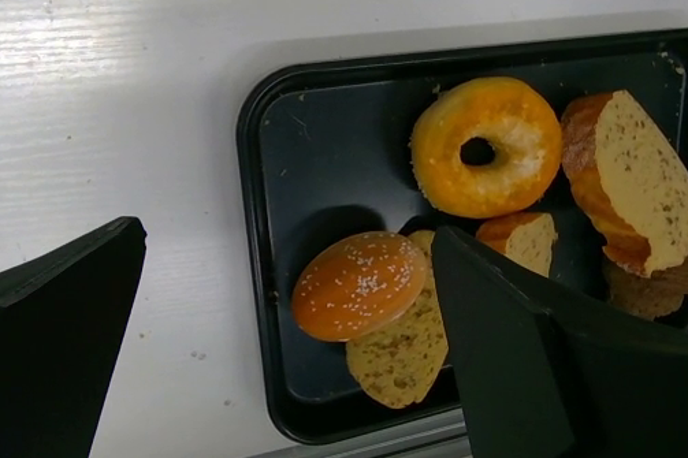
(1) real length of the bun seen at (365, 280) (centimetres)? No need to be exact. Just the number.
Solution: 8
(2) Determine the physical width of the donut seen at (502, 112). In centimetres, please. No need to be exact. Just the number.
Solution: 9
(3) Looking at the picture, what's the actual width of the bun seen at (365, 280) (centimetres)? No need to be exact. Just the number.
Solution: 5
